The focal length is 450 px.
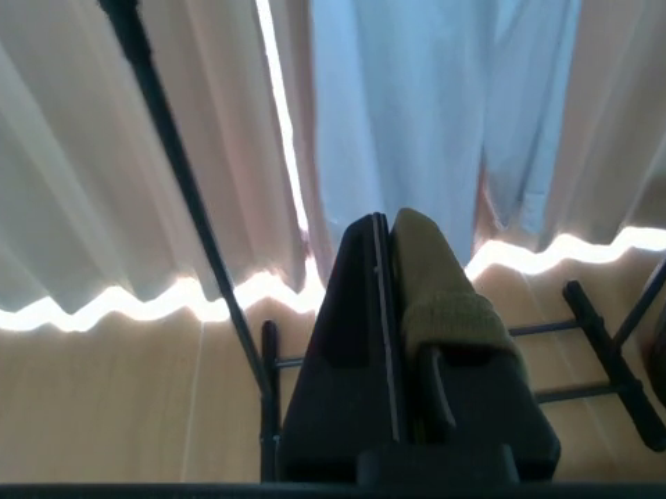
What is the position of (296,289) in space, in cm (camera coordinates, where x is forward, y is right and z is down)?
(111.8, -8.9, 9.7)

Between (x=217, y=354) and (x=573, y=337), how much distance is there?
2.653ft

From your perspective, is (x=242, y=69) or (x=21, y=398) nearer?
(x=242, y=69)

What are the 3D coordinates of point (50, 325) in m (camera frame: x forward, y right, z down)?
(1.151, -0.702, 0.189)

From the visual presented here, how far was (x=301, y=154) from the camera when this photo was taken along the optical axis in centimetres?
85.3

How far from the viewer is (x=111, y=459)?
914 millimetres

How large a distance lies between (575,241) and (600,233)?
61 millimetres

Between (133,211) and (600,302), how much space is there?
1071 mm

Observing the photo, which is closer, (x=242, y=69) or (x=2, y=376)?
(x=242, y=69)

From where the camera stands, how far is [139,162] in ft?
2.914

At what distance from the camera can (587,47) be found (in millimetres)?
749

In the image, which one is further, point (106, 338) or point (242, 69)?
point (106, 338)

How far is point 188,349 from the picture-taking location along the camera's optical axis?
1.073m

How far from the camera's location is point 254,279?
1.140 metres

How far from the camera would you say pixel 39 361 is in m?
1.082

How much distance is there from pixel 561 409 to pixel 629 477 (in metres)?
0.154

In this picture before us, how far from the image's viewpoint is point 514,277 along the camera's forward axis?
1.100m

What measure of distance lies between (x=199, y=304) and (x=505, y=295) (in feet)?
2.488

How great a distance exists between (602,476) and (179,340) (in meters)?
0.929

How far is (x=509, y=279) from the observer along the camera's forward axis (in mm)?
1098

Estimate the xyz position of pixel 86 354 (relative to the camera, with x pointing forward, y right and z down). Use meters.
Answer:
(1.086, -0.579, 0.247)
